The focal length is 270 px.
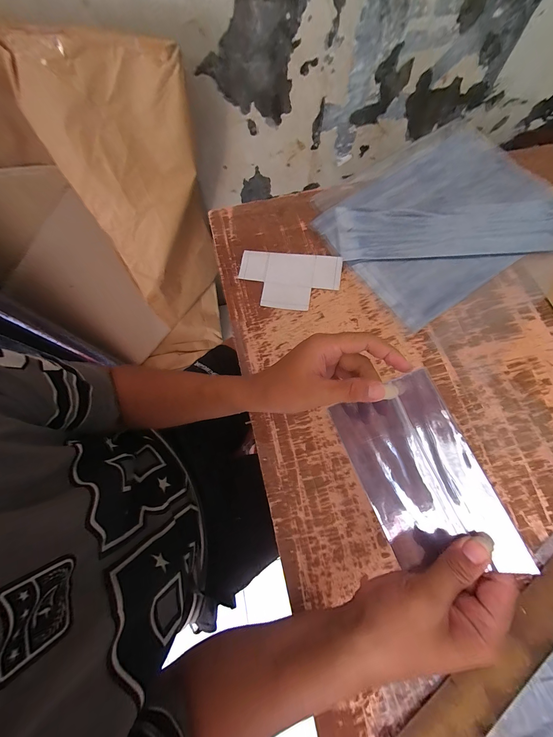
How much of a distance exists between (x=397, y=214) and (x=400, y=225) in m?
0.02

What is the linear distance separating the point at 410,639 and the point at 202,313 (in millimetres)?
1193

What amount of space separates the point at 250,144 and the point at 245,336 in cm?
64.3

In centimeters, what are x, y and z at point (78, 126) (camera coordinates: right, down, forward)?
(-39.2, -48.0, 52.9)

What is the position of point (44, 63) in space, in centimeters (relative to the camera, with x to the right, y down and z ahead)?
(-39.4, -51.9, 45.3)

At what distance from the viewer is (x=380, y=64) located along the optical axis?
620 mm

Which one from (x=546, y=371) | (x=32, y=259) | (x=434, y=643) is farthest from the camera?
(x=32, y=259)

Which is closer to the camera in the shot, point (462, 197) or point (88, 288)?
point (462, 197)

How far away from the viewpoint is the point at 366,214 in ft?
1.54

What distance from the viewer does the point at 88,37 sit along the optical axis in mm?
427

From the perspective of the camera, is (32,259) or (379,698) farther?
(32,259)

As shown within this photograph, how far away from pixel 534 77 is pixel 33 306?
1.63m

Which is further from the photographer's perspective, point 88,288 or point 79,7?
point 88,288

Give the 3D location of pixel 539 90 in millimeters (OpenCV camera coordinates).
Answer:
(746, -787, 756)

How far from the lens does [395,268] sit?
17.38 inches

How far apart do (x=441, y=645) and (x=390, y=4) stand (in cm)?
100.1

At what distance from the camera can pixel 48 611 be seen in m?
0.19

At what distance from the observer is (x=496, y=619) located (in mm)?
200

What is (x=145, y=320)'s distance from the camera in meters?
1.02

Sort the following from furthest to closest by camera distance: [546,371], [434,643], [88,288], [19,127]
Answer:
[88,288], [19,127], [546,371], [434,643]

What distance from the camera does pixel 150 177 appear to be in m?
0.65

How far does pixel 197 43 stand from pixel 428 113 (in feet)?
2.04

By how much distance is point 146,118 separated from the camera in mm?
528
